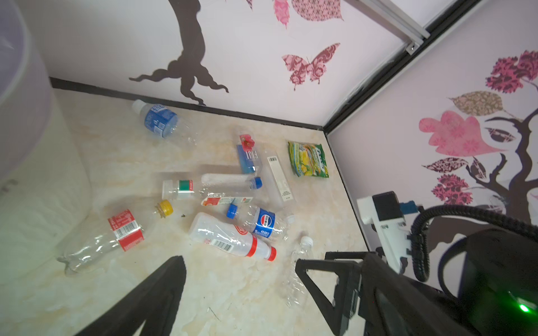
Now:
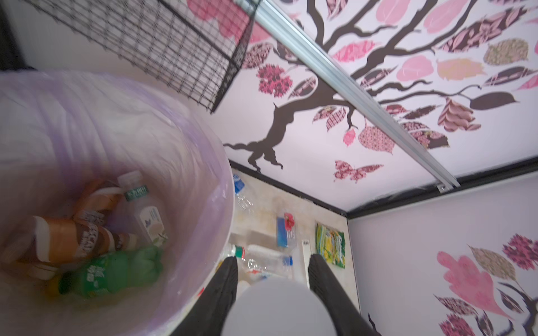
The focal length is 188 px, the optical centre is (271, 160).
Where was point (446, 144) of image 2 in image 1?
out of view
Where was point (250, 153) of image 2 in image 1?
[179, 80]
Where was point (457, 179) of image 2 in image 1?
[427, 28]
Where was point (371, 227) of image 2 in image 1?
[351, 130]
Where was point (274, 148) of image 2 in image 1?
[203, 63]
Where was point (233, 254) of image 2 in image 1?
[177, 190]
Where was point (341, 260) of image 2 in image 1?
[323, 170]
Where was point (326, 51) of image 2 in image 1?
out of view
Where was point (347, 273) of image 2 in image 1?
[333, 182]
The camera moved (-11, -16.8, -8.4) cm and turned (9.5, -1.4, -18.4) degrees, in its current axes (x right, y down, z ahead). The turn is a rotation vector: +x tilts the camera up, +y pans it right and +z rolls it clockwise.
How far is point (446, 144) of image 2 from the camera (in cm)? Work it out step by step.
Same point in image 1: out of view, so can't triangulate
Depth by eye ≈ 55.0 cm
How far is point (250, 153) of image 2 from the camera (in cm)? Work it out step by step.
Same point in image 1: (179, 80)
Lens distortion: small, but non-square pixels can throw off triangulation
Depth by eye ≈ 65.1 cm
